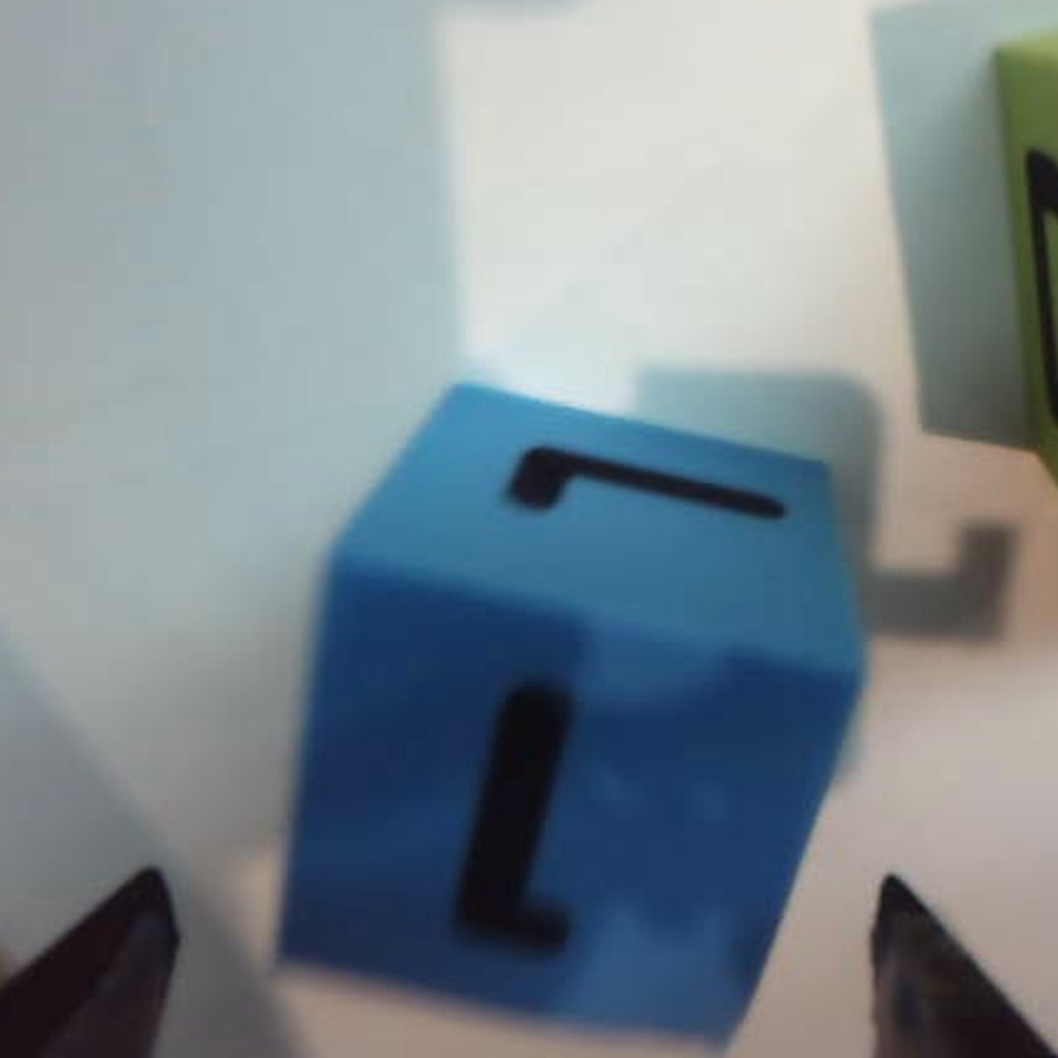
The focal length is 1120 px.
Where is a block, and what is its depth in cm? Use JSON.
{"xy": [590, 660], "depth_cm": 10.7}
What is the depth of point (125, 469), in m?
0.162
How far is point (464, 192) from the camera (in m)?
0.144
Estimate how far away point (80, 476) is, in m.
0.163
